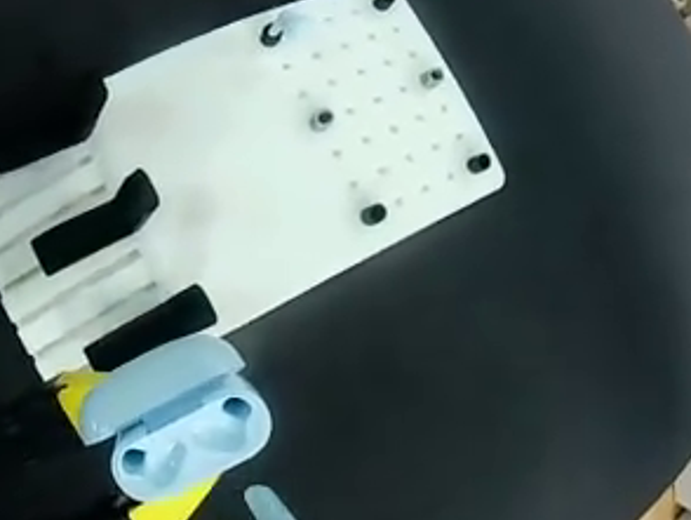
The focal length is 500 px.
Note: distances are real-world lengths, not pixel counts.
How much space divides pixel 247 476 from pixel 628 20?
1.648ft

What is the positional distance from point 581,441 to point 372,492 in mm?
172

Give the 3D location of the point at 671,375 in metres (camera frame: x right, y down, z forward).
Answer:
(0.291, 0.085, 0.364)

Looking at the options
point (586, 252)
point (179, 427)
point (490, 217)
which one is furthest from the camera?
point (586, 252)

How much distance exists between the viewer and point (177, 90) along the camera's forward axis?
9.88 inches

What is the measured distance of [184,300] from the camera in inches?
8.48

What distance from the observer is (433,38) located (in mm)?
306

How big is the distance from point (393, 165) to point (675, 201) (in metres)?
0.284

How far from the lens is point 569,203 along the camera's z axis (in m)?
0.332

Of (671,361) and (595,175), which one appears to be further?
(671,361)

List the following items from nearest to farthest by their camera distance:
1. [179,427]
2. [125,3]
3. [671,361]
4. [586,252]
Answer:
[179,427]
[125,3]
[586,252]
[671,361]

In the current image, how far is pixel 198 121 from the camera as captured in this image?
253 millimetres

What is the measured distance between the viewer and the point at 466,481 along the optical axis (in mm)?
295

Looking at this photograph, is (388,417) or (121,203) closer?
(121,203)

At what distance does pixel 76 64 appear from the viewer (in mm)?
241

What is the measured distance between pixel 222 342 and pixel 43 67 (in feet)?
0.735

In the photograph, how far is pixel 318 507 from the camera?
0.264 metres

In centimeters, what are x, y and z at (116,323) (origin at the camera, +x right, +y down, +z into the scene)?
(-11.6, 2.9, 23.2)

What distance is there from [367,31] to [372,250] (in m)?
0.138

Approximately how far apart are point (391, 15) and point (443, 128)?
0.081m

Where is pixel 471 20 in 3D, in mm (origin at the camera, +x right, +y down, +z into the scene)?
(91, -174, 318)

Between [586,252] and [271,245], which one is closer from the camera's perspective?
[271,245]

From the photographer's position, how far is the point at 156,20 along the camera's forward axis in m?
0.256
